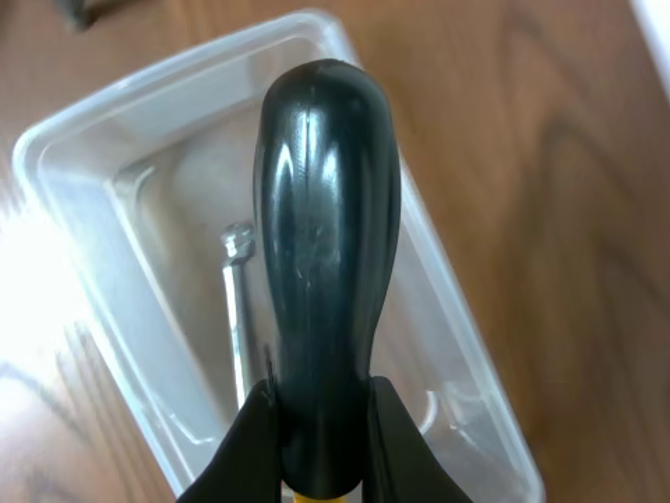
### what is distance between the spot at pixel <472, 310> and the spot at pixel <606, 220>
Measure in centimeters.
13.5 cm

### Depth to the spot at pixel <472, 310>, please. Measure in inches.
14.4 in

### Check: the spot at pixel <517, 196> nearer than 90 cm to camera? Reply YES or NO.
YES

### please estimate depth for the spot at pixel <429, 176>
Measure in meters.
0.357 m

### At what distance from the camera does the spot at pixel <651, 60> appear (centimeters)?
37.8 cm

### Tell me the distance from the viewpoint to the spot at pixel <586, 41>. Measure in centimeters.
37.1 cm

